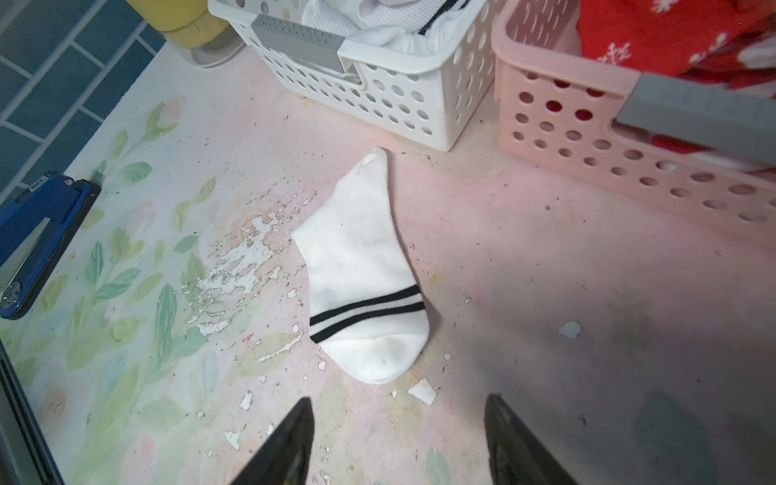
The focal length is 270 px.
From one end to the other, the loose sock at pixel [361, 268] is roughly 0.141 m.
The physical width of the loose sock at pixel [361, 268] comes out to 0.078 m.
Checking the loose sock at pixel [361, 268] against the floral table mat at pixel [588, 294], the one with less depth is the floral table mat.
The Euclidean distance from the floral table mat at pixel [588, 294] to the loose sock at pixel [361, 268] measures 0.147 m.
